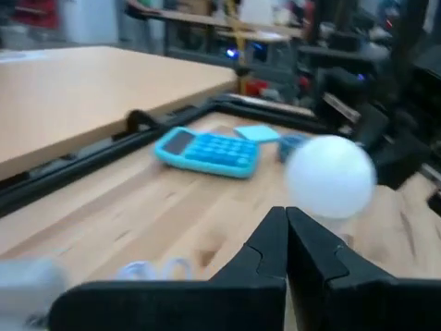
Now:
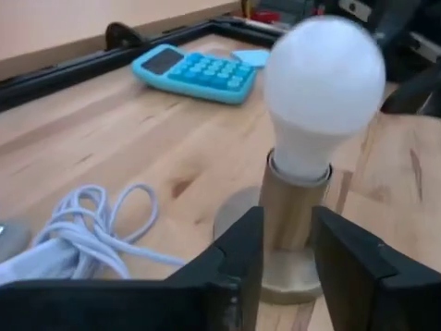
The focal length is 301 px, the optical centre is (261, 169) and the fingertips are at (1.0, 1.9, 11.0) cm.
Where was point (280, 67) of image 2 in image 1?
[299, 172]
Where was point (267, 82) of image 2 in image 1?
[288, 178]
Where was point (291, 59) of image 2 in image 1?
[307, 168]
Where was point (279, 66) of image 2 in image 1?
[298, 172]
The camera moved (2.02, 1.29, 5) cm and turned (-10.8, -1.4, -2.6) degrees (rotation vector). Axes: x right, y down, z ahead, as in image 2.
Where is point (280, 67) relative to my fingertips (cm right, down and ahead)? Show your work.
Same point in image 1: (299, 172)
Lens distortion: small
Corrected for the turn = (299, 172) rotated by (10.8, 1.4, 2.6) degrees = (308, 117)
Parallax in y = 117 - 67 = 50 px
Pixels from centre = 117 - 169 = -52 px
Depth = (focal length * move down - pixels from centre * move ahead) / parallax = (301 * 1.29 - (-52) * 5) / 50 = (388.29 - (-260)) / 50 = 648.29 / 50 = 13.0 cm
Right of the camera = (x - centre x) * depth / focal length = (280 - 261) * 13.0 / 301 = 0.8 cm
Down from the camera = (y - centre y) * depth / focal length = (67 - 169) * 13.0 / 301 = -4.4 cm
Offset = (right, down, depth) - fingertips = (0.8, -4.4, 13.0) - (1.0, 1.9, 11.0) = (-0.2, -6.3, 2.0) cm
Is that point where the fingertips would close? no
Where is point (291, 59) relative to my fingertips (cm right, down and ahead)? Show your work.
Same point in image 1: (307, 168)
Lens distortion: small
Corrected for the turn = (307, 168) rotated by (10.8, 1.4, 2.6) degrees = (317, 113)
Parallax in y = 113 - 59 = 54 px
Pixels from centre = 113 - 169 = -56 px
Depth = (focal length * move down - pixels from centre * move ahead) / parallax = (301 * 1.29 - (-56) * 5) / 54 = (388.29 - (-280)) / 54 = 668.29 / 54 = 12.4 cm
Right of the camera = (x - centre x) * depth / focal length = (291 - 261) * 12.4 / 301 = 1.2 cm
Down from the camera = (y - centre y) * depth / focal length = (59 - 169) * 12.4 / 301 = -4.5 cm
Offset = (right, down, depth) - fingertips = (1.2, -4.5, 12.4) - (1.0, 1.9, 11.0) = (0.2, -6.4, 1.4) cm
Is that point where the fingertips would close? no
